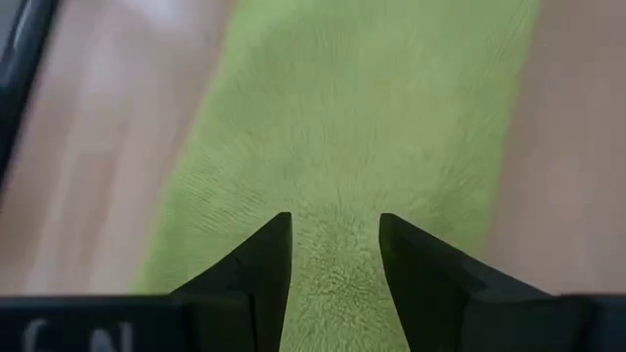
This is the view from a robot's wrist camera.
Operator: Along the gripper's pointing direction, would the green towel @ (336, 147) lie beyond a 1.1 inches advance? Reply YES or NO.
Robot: YES
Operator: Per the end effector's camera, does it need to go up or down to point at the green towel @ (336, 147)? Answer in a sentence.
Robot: Nudge it up.
